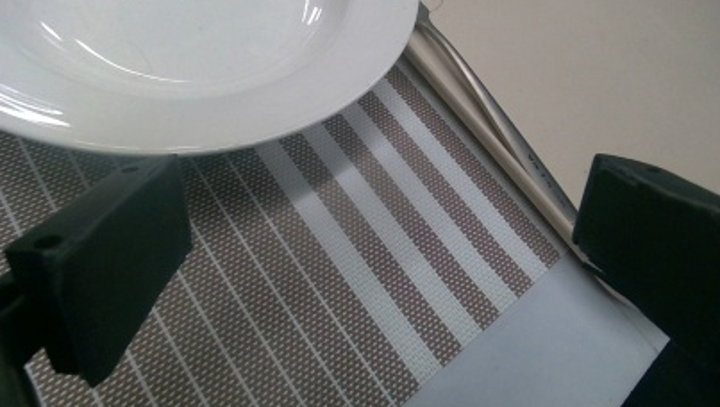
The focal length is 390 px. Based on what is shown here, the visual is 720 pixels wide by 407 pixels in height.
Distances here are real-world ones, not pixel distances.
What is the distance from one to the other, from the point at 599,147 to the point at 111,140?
225 mm

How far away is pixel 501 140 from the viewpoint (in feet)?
0.635

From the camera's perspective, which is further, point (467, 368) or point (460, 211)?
point (460, 211)

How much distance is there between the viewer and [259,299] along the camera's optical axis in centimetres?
14.4

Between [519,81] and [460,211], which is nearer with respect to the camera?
[460,211]

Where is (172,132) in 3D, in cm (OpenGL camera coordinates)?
(-6.2, 2.3, -12.7)

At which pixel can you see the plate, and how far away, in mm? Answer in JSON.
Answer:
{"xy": [184, 61], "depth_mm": 172}

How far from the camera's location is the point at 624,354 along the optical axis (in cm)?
16.6

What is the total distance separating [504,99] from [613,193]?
14.2 centimetres

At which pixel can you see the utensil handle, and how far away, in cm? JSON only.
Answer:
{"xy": [486, 124], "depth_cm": 19.4}

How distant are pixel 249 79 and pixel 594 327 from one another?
18.7cm

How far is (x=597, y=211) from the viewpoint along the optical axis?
83 mm

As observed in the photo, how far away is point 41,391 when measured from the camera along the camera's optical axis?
0.119 meters

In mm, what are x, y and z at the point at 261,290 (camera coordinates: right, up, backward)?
(-37, -33, -145)

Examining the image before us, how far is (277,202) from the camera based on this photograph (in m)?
0.161

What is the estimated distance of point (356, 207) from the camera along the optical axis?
16.7 cm

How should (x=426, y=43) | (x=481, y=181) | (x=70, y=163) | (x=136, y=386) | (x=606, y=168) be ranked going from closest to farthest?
(x=606, y=168) → (x=136, y=386) → (x=70, y=163) → (x=481, y=181) → (x=426, y=43)

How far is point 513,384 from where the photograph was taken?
151mm

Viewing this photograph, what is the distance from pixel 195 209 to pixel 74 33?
96 millimetres
